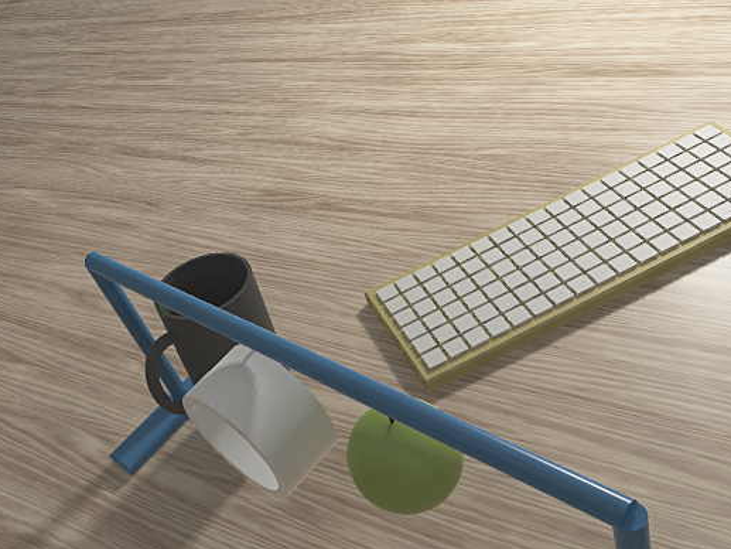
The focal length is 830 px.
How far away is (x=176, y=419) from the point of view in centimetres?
70.9

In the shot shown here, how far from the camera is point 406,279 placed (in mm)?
752

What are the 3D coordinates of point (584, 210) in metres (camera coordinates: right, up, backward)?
(0.191, 0.056, -0.755)

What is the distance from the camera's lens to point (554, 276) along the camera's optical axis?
70.5 centimetres

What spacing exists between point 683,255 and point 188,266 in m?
0.394

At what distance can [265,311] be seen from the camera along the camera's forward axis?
63.3cm

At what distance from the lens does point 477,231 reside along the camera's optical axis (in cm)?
80.0

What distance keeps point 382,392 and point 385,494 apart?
0.060 m

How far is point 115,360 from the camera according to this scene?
807 mm

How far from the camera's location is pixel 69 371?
81.4cm

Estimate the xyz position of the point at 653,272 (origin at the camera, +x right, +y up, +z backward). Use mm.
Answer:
(229, 1, -690)

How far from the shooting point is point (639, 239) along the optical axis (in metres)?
0.710

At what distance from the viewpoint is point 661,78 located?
0.897 metres

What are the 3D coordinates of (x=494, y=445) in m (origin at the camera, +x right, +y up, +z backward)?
(0.060, -0.080, -0.395)

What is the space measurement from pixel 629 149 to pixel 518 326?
0.254m
